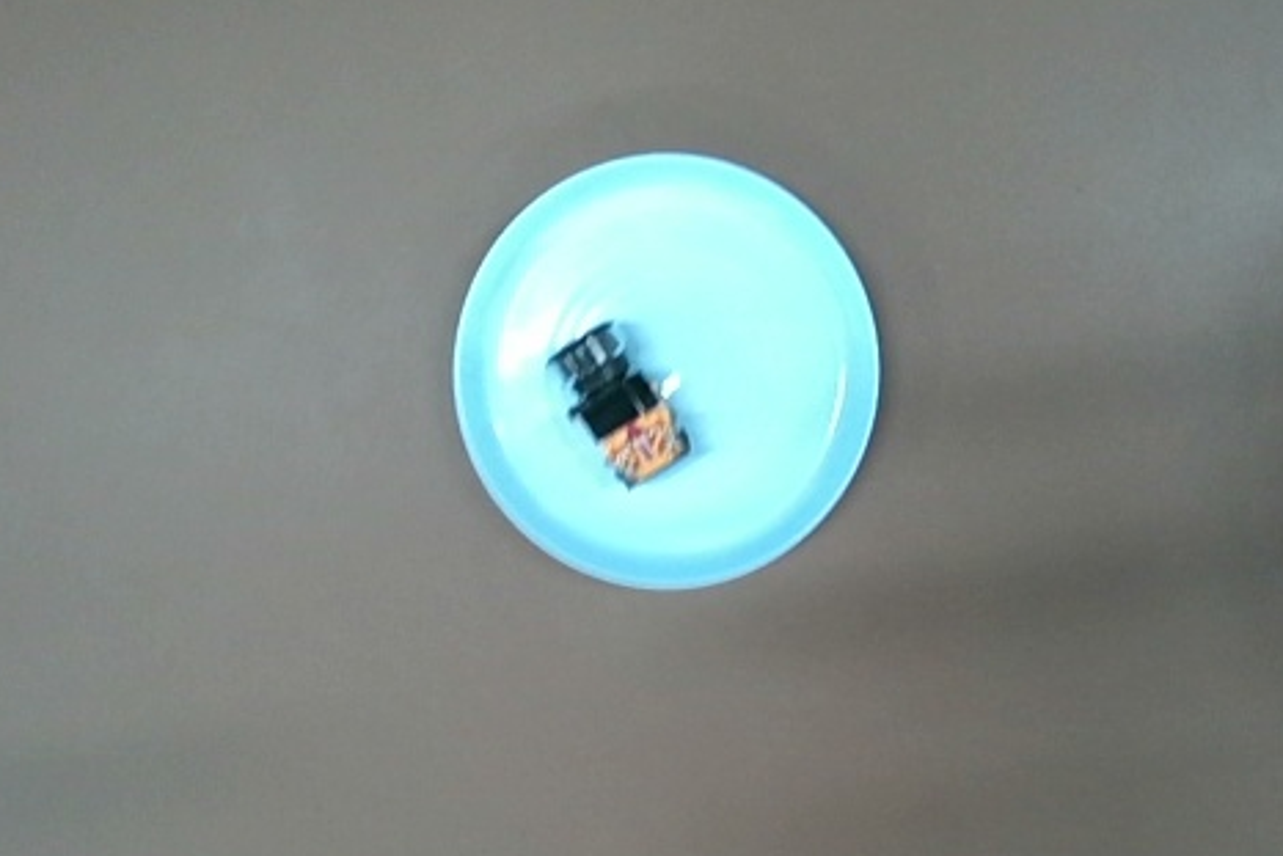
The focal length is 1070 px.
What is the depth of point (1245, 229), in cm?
46.4
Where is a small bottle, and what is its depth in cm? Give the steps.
Position in the image: (620, 411)
Edges: (573, 343), (662, 469)
Apparent span = √((662 − 573)² + (469 − 343)²) = 154 px
Physical span ≈ 6.5 cm
Distance = focal length × physical span ÷ apparent span = 1070 × 6.5 ÷ 154 = 45.2 cm
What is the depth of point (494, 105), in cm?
46.1
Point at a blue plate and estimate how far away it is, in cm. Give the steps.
Position in the image: (739, 301)
Edges: (666, 155), (666, 587)
Apparent span = 587 − 155 = 432 px
Physical span ≈ 18.6 cm
Distance = focal length × physical span ÷ apparent span = 1070 × 18.6 ÷ 432 = 46.1 cm
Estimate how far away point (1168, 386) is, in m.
0.479
